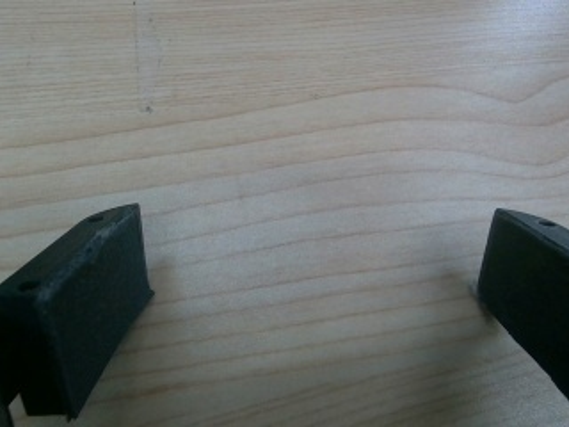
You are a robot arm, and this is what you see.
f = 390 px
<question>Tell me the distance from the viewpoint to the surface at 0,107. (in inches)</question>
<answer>around 5.1 inches</answer>
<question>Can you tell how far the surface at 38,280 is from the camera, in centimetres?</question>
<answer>around 6.0 centimetres</answer>
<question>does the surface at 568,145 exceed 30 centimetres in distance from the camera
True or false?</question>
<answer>false</answer>
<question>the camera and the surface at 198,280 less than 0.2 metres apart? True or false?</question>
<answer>true</answer>
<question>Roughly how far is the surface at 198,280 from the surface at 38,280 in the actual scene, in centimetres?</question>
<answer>around 4.7 centimetres</answer>
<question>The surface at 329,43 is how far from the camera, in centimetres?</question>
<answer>around 14.5 centimetres</answer>
